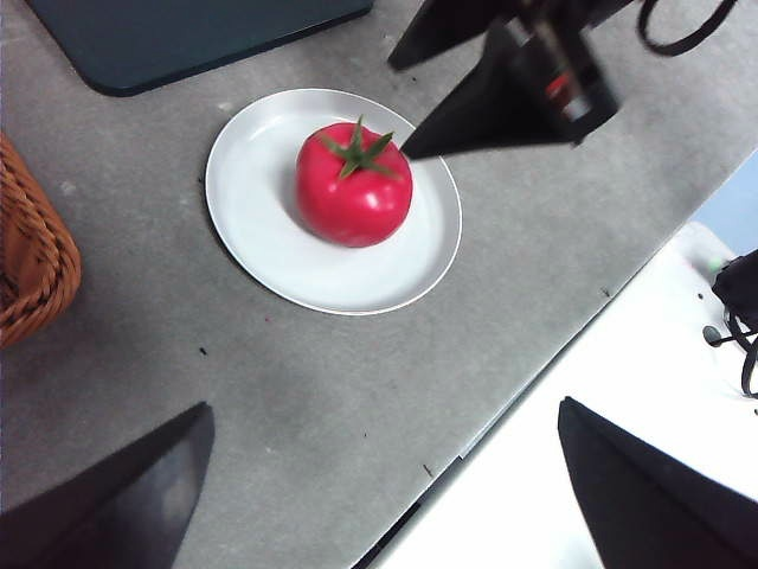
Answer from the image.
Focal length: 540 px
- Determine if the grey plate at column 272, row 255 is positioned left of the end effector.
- yes
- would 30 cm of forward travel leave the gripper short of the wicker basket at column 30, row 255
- no
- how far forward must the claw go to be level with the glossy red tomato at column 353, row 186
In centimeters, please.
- The glossy red tomato at column 353, row 186 is 23.4 cm ahead.
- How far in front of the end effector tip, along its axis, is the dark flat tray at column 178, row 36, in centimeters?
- Roughly 33.9 cm ahead of the tips.
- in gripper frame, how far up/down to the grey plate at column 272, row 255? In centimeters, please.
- For the arm to point straight at the grey plate at column 272, row 255, its up/down shift in the tool frame is 3.7 cm down.
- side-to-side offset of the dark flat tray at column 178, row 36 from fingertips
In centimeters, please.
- For the dark flat tray at column 178, row 36: 15.8 cm to the left.
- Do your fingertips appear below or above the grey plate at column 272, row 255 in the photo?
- In the photo, the fingertips are below the grey plate at column 272, row 255.
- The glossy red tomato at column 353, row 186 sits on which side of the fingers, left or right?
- Looks like left.
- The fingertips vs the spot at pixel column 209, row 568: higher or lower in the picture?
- The fingertips are higher in the picture.
